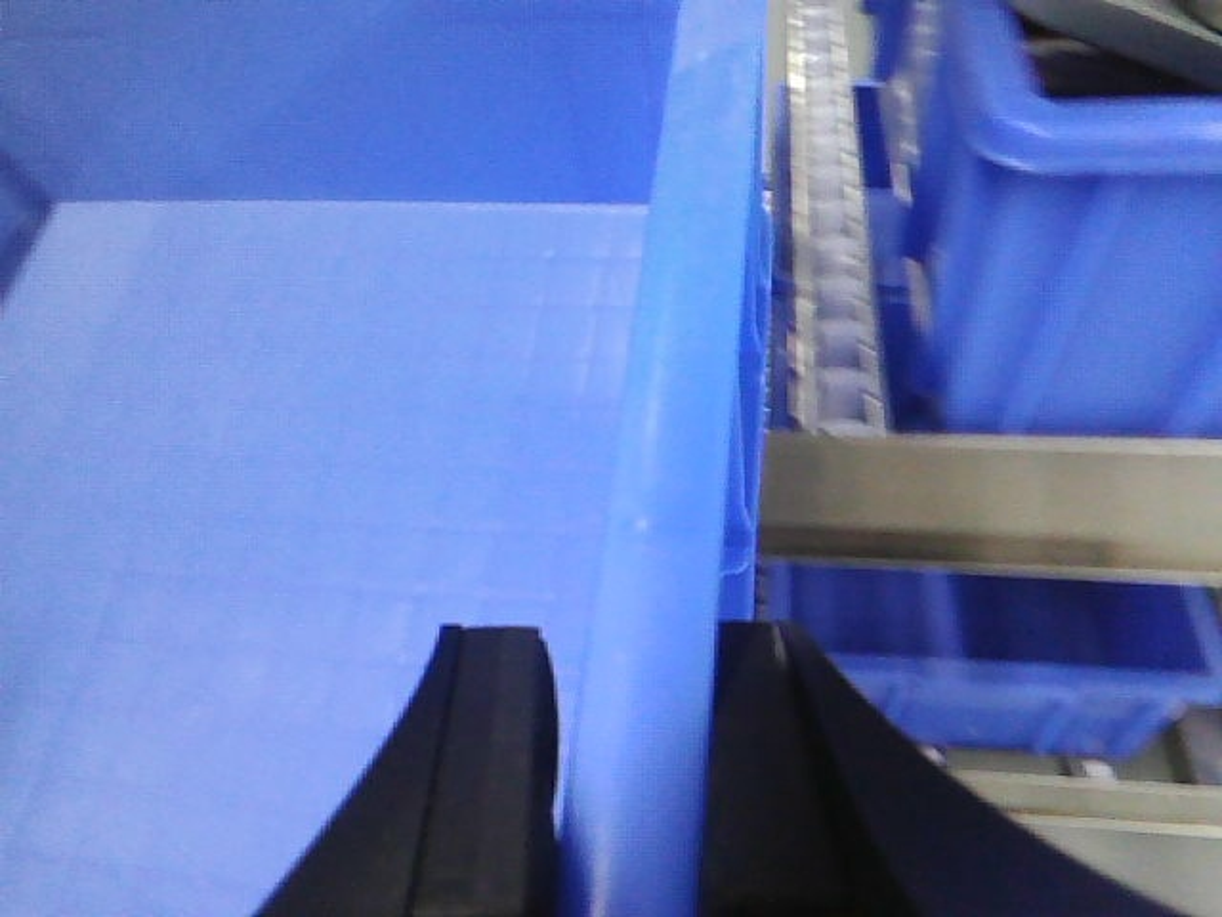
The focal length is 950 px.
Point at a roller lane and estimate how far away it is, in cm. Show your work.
Location: (831, 251)
Edge pixels: (790, 217), (866, 216)
Size in pixels = sqrt((866 - 790)**2 + (217 - 216)**2) = 76 px
Real size ~ 4.4 cm
Distance = focal length * real size / size in pixels = 950 * 4.4 / 76 = 55.0 cm
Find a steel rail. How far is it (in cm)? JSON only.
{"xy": [995, 507], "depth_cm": 42.0}
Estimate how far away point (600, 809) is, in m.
0.089
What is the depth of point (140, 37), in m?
0.345
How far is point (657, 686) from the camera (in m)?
0.103
